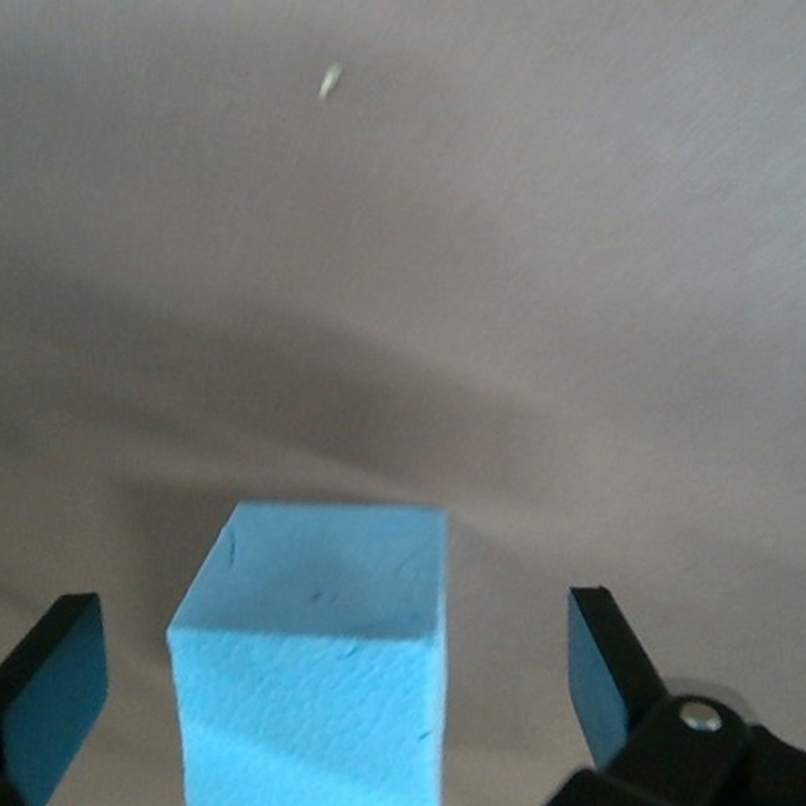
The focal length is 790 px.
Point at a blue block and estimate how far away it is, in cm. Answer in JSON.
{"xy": [314, 657], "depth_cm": 16.5}
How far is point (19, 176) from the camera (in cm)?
20.7
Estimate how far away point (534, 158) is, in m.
0.194
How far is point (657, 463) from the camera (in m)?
0.210
